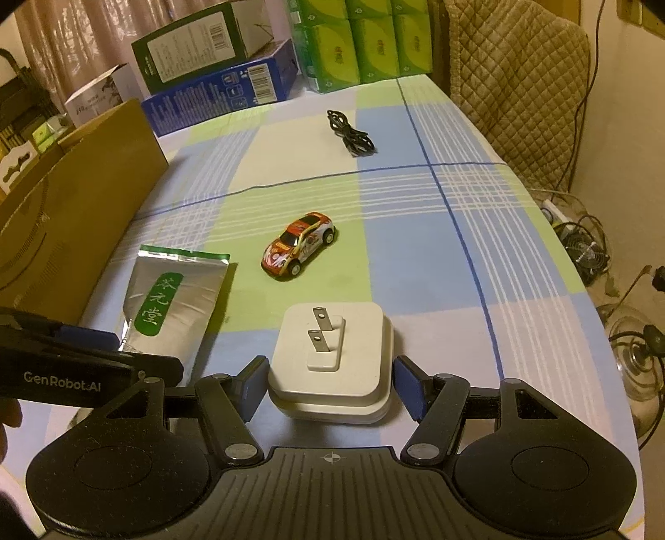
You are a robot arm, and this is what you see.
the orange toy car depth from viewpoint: 22.8 centimetres
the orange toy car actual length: 6.5 centimetres
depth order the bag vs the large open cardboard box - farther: the large open cardboard box
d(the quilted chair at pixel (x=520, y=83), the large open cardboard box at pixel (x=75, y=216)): 84.8 centimetres
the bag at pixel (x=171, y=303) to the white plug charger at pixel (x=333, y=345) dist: 12.7 centimetres
